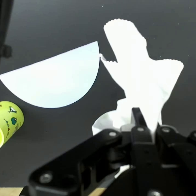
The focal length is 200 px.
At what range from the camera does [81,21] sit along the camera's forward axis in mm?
429

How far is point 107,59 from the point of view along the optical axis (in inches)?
17.74

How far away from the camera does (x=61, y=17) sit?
0.432 m

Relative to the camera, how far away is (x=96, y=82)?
0.473 metres

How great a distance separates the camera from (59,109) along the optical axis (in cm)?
51.4

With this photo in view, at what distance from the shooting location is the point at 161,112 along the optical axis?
482 mm

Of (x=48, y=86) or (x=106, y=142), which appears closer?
(x=106, y=142)

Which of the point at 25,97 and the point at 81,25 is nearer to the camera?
the point at 81,25

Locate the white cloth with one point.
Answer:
(138, 65)

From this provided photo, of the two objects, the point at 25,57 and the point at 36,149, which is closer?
the point at 25,57

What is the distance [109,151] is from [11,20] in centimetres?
43.7

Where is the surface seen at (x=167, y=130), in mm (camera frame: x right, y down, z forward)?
(45, 21, 126)

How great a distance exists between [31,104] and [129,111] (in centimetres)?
39.8

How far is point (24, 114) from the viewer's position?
534mm

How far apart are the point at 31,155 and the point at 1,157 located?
0.095m

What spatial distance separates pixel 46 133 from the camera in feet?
1.791

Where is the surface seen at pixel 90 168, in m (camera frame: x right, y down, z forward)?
(-0.004, 0.036, 0.100)

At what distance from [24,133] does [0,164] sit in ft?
0.482
